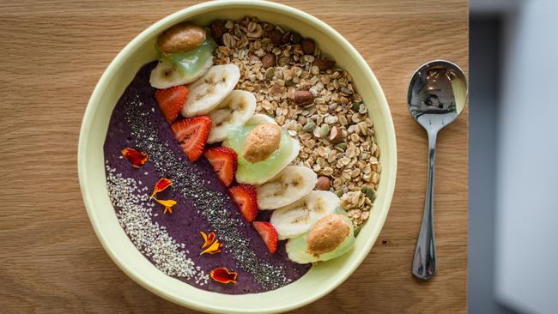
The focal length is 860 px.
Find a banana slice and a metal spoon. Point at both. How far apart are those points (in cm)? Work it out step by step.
Banana slice: pixel (303, 214), depth ≈ 64.7 cm
Metal spoon: pixel (433, 117), depth ≈ 65.4 cm
Offset in the image plane ≈ 12.4 cm
Depth offset = 65.4 − 64.7 = 0.7 cm
Total distance = √(offset in the image plane² + depth offset²) = √(12.4² + 0.7²) = 12.4 cm
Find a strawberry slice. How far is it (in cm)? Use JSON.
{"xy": [192, 135], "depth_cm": 64.4}
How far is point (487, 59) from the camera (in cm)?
76.5
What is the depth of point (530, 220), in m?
0.749
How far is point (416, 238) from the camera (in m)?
0.659
